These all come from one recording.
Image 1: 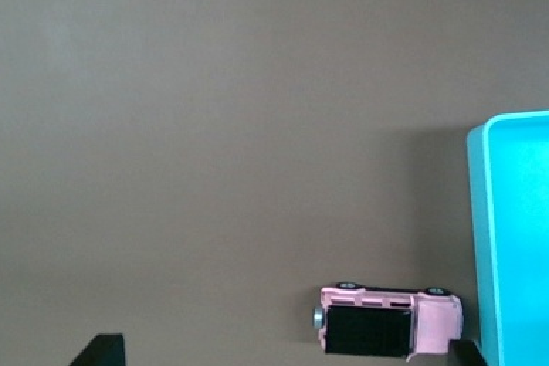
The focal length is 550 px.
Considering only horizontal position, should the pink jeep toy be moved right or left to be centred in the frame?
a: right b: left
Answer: b
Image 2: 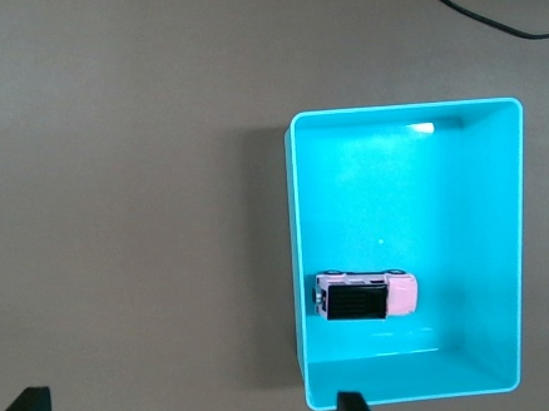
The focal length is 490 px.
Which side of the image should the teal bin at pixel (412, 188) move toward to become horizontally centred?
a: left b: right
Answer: a
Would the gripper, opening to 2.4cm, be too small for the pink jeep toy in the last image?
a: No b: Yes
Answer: b
